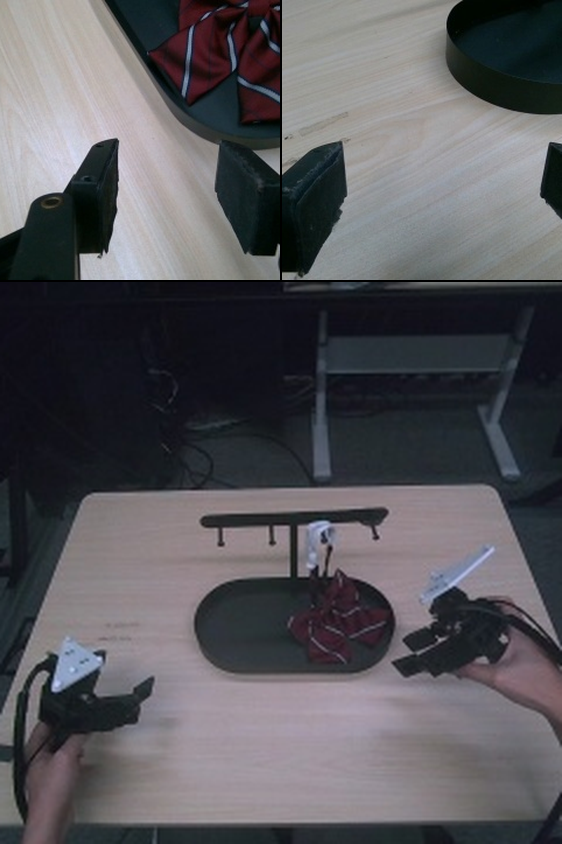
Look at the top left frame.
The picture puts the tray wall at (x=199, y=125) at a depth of 178 millimeters.
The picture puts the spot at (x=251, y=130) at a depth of 191 millimeters.
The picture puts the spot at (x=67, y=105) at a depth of 234 millimeters.
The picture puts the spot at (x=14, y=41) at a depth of 273 millimeters.
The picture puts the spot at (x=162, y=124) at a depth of 210 millimeters.
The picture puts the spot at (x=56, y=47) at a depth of 258 millimeters.
